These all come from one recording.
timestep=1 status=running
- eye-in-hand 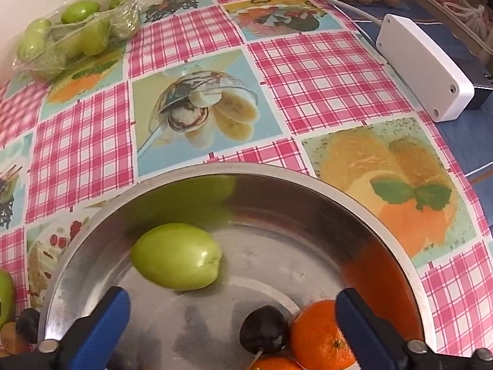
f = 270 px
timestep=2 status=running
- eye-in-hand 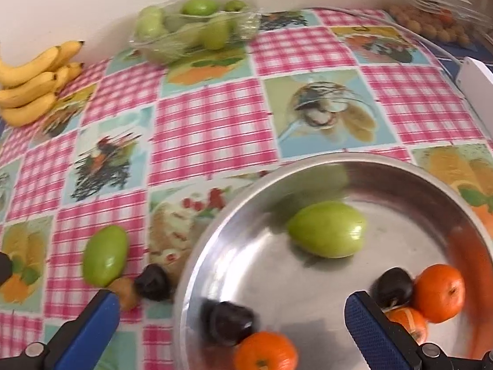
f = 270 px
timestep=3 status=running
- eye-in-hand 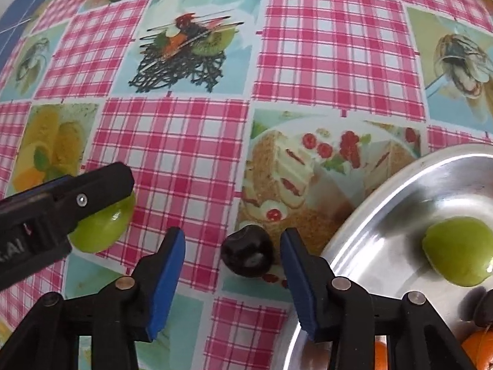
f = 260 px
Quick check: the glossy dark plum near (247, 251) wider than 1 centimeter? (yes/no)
yes
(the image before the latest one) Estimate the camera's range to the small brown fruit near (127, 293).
Close to 18.9 centimeters.
